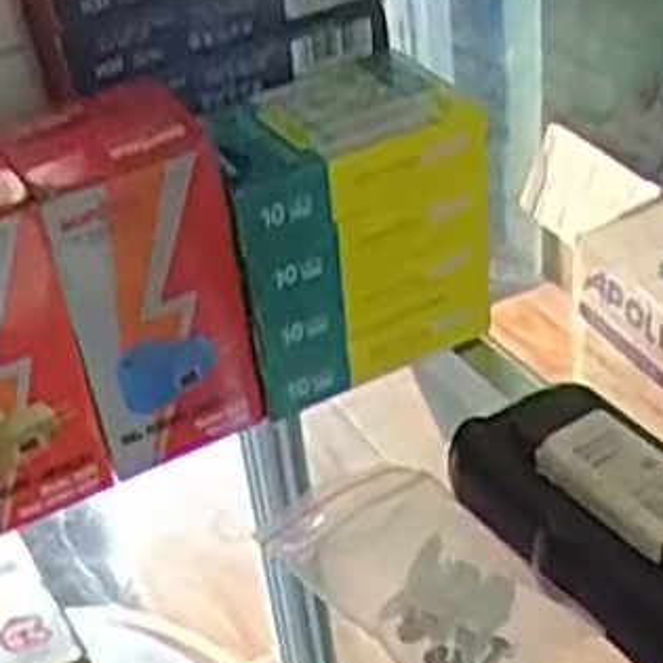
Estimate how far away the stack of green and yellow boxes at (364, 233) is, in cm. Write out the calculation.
Edge pixels: (336, 64), (399, 368)
True span ≈ 9.4 cm
Apparent span = √((399 − 336)² + (368 − 64)²) = 310 px
Focal length ≈ 1330 px
Distance = focal length × true span / apparent span = 1330 × 9.4 / 310 = 40.3 cm
